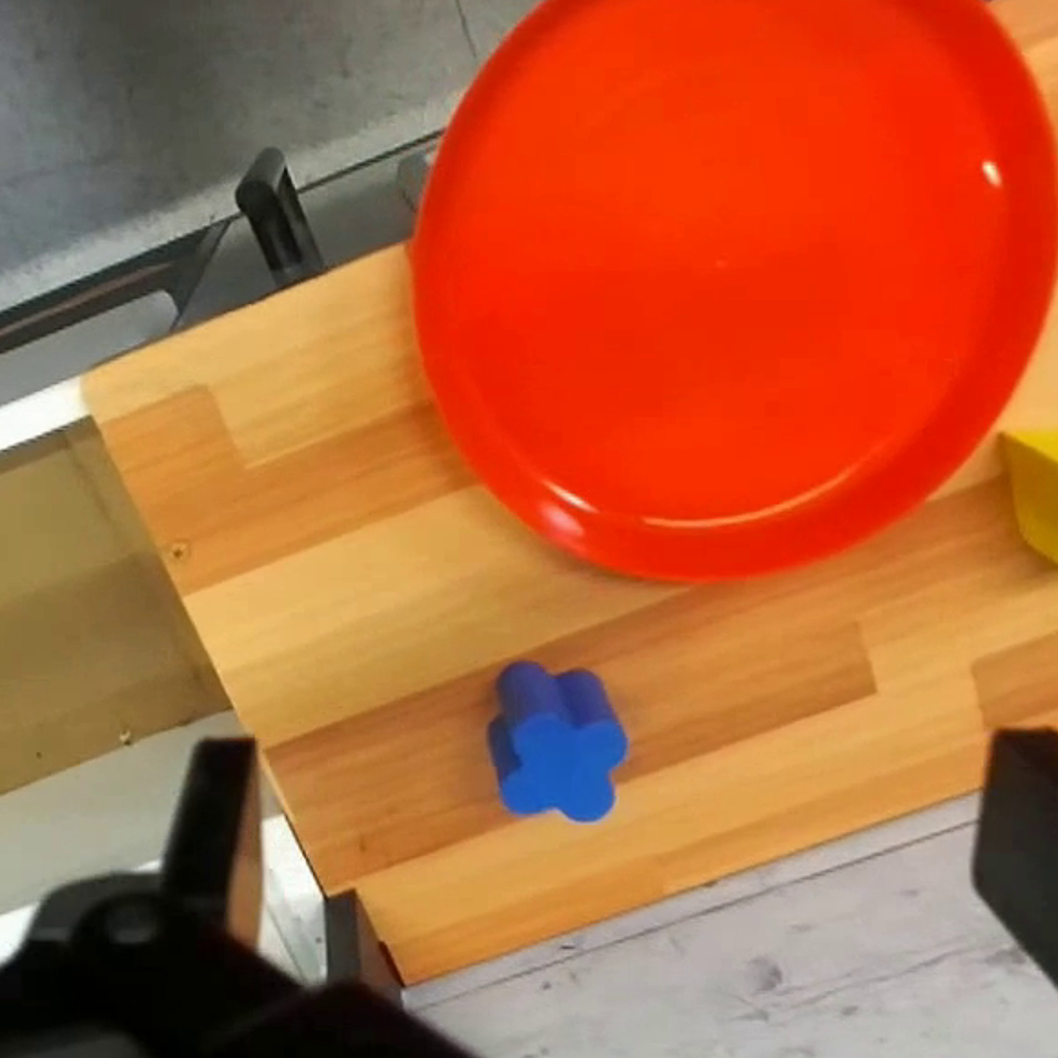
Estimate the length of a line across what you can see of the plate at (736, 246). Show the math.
True size ≈ 17.3 cm
Opposite edges: (416, 280), (1055, 280)
Size in the image = 1055 - 416 = 639 px
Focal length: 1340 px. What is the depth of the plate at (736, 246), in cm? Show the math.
Distance = focal length × true size / size in the image = 1340 × 17.3 / 639 = 36.3 cm
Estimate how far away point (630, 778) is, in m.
0.45
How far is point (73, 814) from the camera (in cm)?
52.8
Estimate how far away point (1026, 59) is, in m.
0.35
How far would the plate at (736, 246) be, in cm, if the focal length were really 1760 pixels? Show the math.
Distance = focal length × true size / size in the image = 1760 × 17.3 / 639 = 47.6 cm
